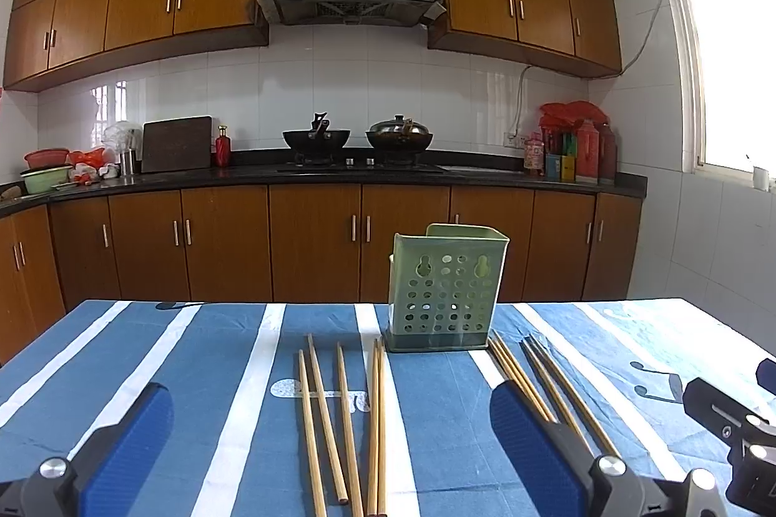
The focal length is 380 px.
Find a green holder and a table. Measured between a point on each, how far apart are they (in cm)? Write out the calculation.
Green holder: at (444, 288), depth: about 42.5 cm
Table: at (148, 371), depth: about 39.6 cm
Gap in the image plane: about 35.2 cm
Depth gap = 42.5 - 39.6 = 2.9 cm
Total distance = sqrt(gap in the image plane^2 + depth gap^2) = sqrt(35.2^2 + 2.9^2) = 35.3 cm
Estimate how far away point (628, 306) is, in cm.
57.5
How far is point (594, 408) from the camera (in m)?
0.32
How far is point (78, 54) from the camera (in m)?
1.44
